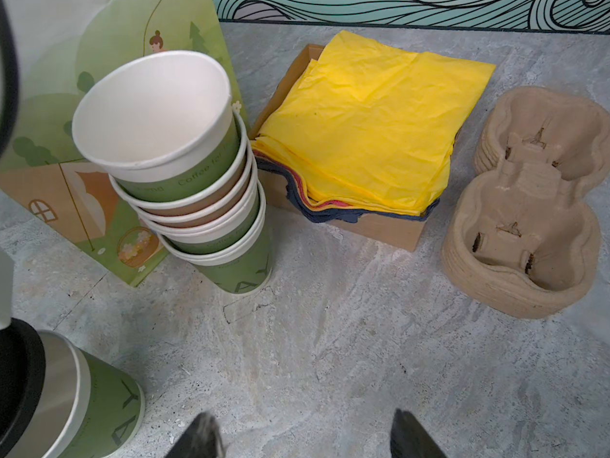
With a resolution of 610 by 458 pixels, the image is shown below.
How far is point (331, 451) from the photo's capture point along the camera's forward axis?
269mm

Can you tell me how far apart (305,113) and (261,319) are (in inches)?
9.06

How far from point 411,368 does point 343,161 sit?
0.674 feet

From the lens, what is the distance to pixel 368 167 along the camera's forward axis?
354mm

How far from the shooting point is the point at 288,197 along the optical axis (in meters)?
0.35

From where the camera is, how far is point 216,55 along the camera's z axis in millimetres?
306

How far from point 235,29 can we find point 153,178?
0.52 meters

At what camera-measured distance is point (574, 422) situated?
0.27 m

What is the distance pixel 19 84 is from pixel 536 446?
1.463ft

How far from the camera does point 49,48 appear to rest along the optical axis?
0.20 meters

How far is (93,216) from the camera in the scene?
27.9 centimetres

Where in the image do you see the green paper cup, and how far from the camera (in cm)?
(104,410), 22.8 cm

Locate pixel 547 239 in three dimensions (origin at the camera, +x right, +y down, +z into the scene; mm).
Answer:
(220, 9, 302)

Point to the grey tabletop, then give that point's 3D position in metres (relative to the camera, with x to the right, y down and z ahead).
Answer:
(378, 359), at (0.069, 0.115, 0.303)

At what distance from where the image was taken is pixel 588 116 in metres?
0.33

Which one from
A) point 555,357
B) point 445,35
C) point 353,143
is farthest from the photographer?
point 445,35

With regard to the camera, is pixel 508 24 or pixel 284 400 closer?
pixel 284 400

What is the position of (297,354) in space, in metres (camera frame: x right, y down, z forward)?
(-0.007, 0.113, 0.310)

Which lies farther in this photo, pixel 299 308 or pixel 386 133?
pixel 386 133
